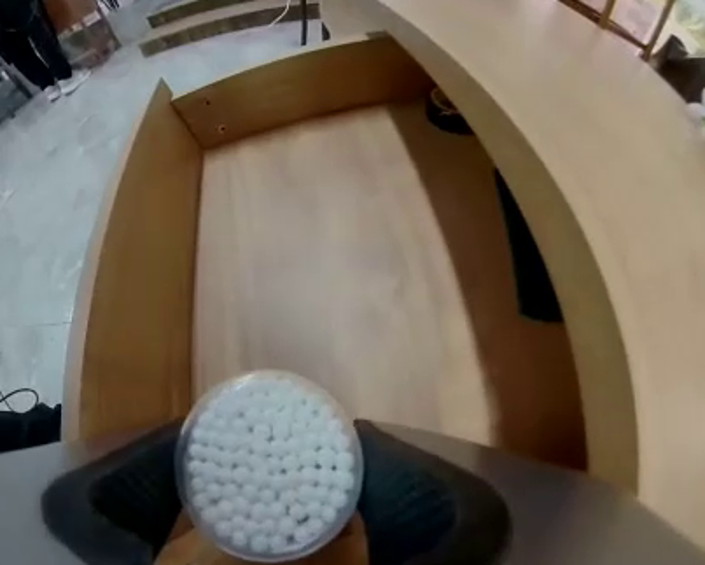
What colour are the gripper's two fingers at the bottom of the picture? The gripper's fingers are black.
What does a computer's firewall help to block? Unauthorised network traffic
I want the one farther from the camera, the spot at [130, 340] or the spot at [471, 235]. the spot at [471, 235]
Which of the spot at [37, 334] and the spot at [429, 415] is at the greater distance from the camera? the spot at [37, 334]
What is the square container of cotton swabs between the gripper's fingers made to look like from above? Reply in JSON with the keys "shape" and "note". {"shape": "round", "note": "The container is not square; it looks circular from above."}
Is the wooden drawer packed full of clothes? No, there are no clothes in the drawer.
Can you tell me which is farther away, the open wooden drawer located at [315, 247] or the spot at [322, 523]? the open wooden drawer located at [315, 247]
